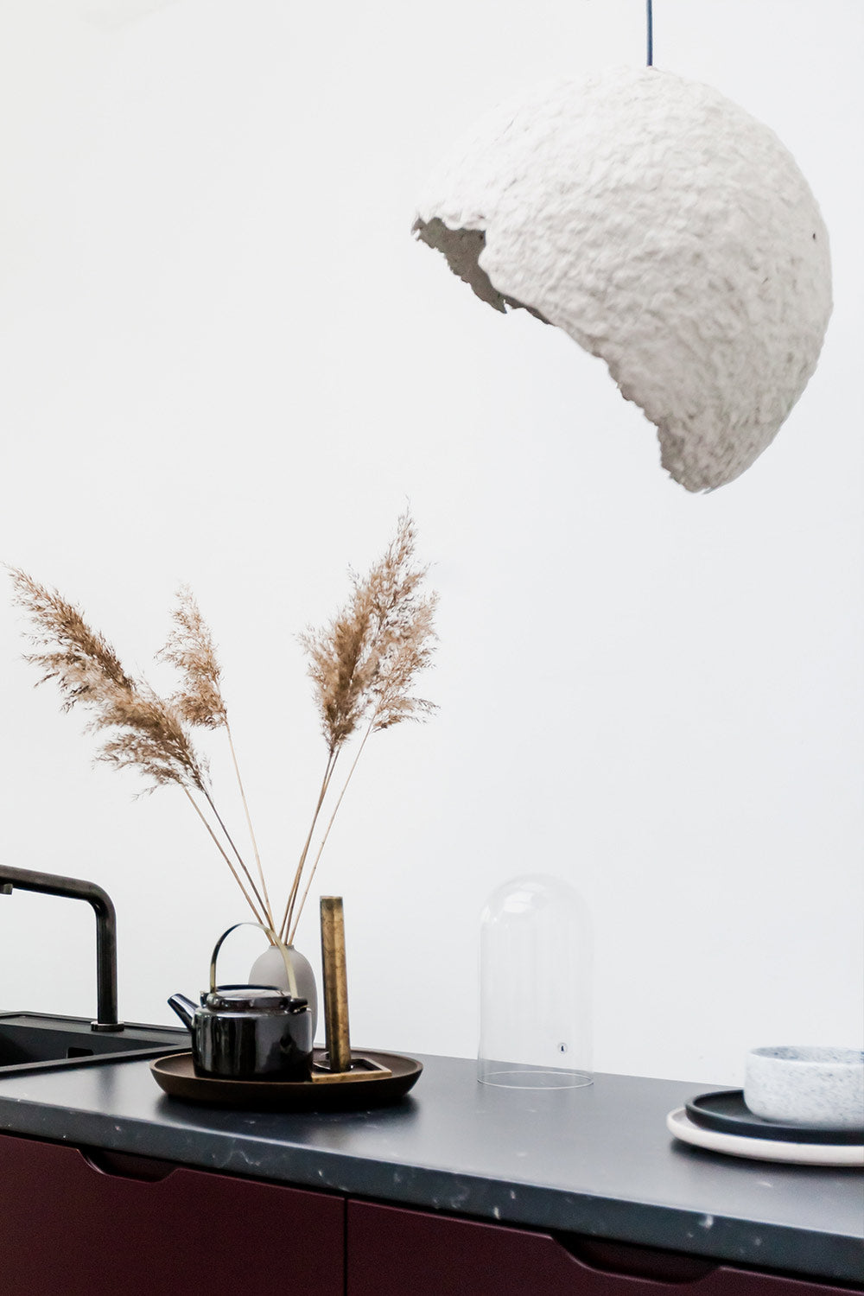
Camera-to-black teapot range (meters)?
About 2.38 m.
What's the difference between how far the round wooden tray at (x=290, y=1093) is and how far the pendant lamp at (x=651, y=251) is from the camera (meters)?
About 0.55 m.
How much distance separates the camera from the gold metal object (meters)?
About 2.48 m.
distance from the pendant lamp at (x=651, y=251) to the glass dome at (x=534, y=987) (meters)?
About 1.24 m.
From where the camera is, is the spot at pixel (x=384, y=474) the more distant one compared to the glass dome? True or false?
True.
